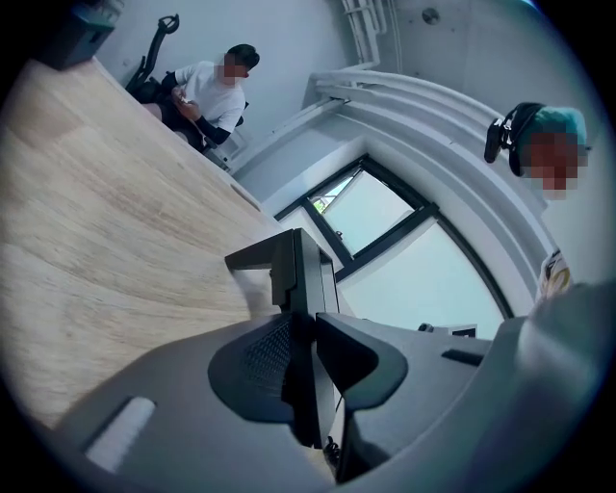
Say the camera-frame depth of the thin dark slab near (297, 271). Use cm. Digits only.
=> 11.2
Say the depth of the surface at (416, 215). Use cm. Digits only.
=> 100.6
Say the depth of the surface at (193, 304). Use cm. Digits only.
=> 9.3
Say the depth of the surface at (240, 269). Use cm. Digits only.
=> 15.7
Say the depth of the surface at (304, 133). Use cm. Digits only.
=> 160.1
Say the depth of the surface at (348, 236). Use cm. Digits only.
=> 141.6
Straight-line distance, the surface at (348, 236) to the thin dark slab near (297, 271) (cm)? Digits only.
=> 137.3
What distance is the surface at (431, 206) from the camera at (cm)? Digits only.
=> 96.4
